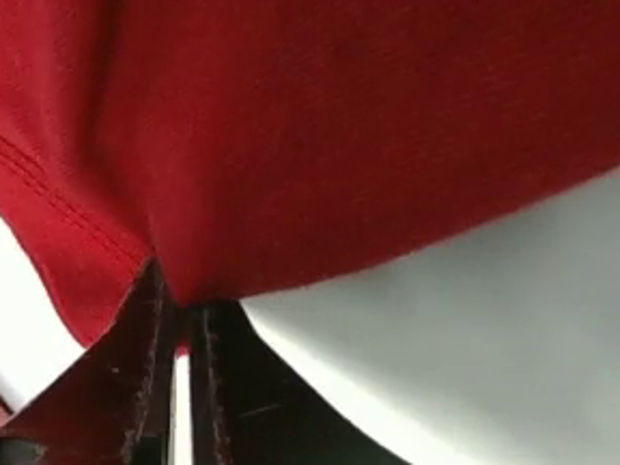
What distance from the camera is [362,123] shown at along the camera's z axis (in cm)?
10.8

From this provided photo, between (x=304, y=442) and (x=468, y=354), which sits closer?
(x=304, y=442)

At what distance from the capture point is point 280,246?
0.13 metres

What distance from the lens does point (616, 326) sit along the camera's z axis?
0.342ft

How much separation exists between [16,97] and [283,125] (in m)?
0.06

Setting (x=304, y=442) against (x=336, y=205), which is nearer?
(x=304, y=442)

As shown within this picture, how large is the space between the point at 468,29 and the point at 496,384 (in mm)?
58

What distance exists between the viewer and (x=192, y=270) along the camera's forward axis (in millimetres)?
133

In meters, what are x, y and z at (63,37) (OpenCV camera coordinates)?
(-0.038, -0.030, 0.128)

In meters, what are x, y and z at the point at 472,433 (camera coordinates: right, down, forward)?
(0.026, 0.033, 0.139)

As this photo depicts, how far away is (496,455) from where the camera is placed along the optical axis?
0.455 ft

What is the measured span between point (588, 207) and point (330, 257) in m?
0.04

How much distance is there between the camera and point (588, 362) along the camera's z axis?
4.37 inches

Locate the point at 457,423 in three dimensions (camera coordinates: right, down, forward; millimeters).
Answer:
(24, 31, 140)

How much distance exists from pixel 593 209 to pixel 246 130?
0.05 metres

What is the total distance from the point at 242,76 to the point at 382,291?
40 mm

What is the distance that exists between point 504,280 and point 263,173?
0.04 metres

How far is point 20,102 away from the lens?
15.0 cm

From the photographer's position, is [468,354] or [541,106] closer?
[541,106]

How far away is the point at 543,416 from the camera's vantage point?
0.12 meters

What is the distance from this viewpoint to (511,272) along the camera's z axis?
4.37 inches
